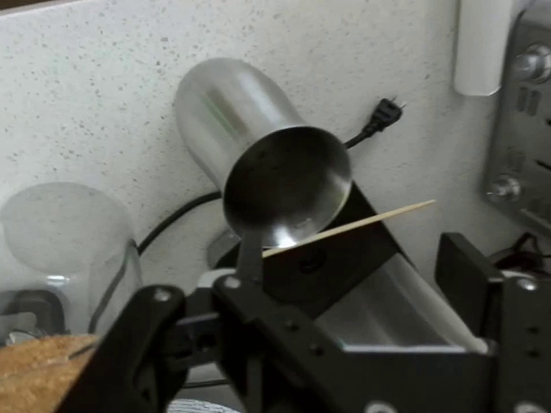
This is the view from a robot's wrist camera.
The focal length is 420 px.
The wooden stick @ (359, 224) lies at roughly 44.5 cm from the camera.
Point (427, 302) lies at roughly 46.6 cm from the camera.
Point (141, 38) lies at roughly 32.5 cm from the camera.
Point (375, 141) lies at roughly 45.4 cm from the camera.
